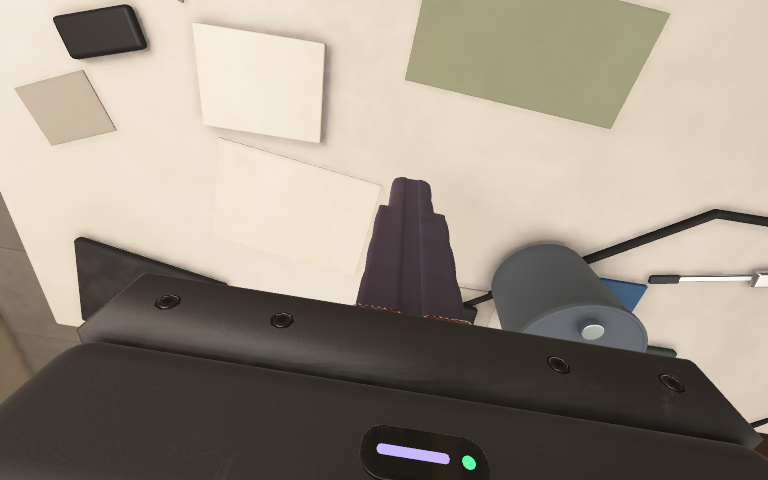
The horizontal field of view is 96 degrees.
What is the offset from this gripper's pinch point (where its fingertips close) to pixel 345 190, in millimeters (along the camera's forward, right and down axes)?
(436, -86, -66)

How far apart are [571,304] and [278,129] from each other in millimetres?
531

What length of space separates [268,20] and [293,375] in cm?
60.1

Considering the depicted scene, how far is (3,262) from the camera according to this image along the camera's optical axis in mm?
1756

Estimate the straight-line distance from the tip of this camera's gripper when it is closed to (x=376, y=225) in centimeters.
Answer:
7.0

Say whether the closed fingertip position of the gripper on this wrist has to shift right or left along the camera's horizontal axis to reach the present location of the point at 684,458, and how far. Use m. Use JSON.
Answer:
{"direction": "right", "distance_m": 0.035}

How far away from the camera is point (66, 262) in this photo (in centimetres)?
77.5

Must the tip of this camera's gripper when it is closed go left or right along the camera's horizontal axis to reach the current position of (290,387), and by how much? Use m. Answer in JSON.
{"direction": "left", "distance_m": 0.030}

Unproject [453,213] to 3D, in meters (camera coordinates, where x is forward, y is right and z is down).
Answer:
(0.653, 0.130, -0.050)

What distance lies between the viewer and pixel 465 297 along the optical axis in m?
0.735

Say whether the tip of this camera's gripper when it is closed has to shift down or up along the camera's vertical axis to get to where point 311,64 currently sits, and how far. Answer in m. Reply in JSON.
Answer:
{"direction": "up", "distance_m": 0.242}

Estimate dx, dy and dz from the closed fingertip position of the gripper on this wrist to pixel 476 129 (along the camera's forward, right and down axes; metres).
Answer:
(0.371, 0.139, -0.158)

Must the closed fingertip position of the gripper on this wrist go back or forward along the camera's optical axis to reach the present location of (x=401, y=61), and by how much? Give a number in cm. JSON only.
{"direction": "forward", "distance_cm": 33.0}

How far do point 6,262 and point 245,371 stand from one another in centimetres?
252.9

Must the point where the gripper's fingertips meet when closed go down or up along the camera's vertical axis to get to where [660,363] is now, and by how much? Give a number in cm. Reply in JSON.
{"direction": "down", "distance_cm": 5.2}

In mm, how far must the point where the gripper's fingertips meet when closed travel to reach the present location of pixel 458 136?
421

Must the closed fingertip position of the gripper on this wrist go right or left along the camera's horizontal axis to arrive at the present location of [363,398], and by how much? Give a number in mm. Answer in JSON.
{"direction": "left", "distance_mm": 18}

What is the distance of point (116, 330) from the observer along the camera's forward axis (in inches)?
2.54

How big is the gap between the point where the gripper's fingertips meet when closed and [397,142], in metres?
0.415

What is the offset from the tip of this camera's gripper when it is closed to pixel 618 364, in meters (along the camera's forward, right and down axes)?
(-0.131, 0.036, 0.052)
